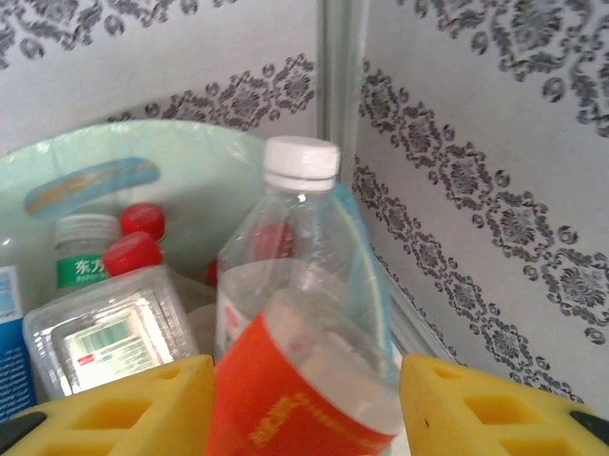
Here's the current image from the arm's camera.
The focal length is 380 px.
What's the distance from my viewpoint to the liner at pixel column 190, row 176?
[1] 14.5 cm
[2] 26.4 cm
2
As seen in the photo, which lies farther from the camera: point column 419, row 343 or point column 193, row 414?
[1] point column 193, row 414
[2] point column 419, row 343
2
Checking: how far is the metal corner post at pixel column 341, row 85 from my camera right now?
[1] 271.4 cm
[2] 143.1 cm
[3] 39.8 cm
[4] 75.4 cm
3
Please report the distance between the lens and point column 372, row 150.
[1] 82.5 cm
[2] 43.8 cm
2
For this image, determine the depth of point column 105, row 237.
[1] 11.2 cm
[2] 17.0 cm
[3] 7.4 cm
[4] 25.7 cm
4
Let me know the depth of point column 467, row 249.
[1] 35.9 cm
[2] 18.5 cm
1
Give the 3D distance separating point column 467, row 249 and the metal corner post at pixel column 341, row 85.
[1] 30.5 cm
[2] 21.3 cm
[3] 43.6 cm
2
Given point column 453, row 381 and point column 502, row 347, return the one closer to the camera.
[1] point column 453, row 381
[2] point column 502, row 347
1
